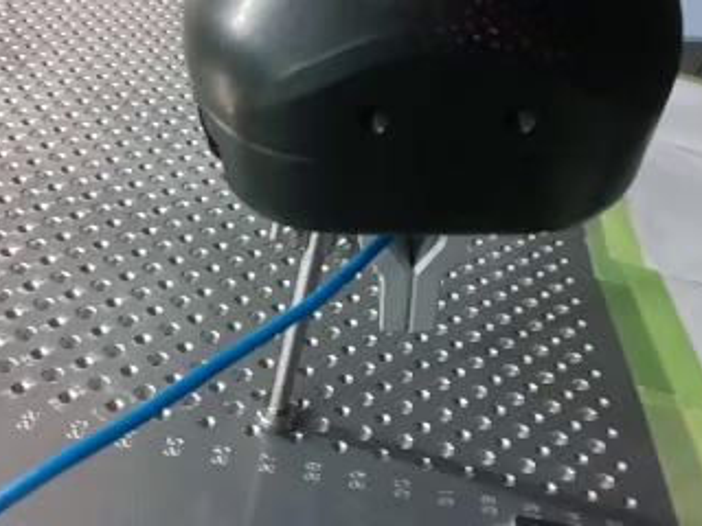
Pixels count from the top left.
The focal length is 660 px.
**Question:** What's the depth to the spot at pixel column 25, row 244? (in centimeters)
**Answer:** 35.2 centimeters.

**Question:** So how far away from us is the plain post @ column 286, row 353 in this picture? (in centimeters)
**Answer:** 27.2 centimeters.

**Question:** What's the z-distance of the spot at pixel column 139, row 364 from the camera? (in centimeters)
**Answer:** 30.9 centimeters.

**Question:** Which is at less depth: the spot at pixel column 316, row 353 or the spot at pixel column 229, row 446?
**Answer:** The spot at pixel column 229, row 446.

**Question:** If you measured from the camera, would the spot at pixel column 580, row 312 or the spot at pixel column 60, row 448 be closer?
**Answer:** The spot at pixel column 60, row 448.

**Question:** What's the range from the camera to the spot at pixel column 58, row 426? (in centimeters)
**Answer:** 27.7 centimeters.

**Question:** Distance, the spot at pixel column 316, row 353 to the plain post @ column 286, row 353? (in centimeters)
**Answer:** 6.7 centimeters.

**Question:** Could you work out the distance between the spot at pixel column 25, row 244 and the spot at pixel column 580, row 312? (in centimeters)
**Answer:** 32.0 centimeters.

